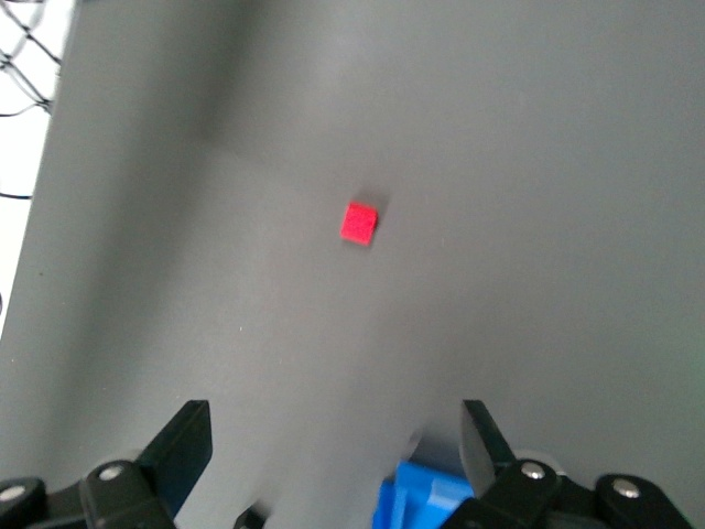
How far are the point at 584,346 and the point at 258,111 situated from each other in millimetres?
517

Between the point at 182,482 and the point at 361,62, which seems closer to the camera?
the point at 182,482

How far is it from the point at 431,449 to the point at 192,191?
0.488m

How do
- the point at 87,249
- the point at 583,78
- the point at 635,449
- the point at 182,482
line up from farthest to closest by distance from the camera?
the point at 635,449 → the point at 87,249 → the point at 583,78 → the point at 182,482

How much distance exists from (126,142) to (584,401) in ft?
2.283

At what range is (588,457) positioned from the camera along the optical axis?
0.614 metres

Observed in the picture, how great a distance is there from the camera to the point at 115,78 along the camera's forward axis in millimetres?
504

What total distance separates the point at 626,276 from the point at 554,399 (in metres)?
0.193

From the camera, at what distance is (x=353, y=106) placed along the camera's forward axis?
49.9 cm

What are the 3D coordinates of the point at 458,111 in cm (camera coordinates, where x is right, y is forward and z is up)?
(12.1, 49.7, 18.0)

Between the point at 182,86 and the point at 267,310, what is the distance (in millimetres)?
294

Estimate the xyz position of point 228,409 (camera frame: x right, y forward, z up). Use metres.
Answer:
(-0.185, 0.618, -0.208)

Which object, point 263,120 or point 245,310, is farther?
point 245,310

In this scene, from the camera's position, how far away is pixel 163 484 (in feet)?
0.383

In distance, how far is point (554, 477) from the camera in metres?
0.101

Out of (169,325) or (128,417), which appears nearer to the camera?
(169,325)

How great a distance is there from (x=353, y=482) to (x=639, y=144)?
59.7 centimetres

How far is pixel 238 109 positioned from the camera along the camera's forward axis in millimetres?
506

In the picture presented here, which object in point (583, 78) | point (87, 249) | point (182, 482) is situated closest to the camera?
point (182, 482)

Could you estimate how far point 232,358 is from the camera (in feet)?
1.953

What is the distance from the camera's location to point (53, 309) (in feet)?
1.927

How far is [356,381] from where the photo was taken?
0.597 metres

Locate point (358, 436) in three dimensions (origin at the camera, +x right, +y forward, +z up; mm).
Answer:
(4, 620, -249)
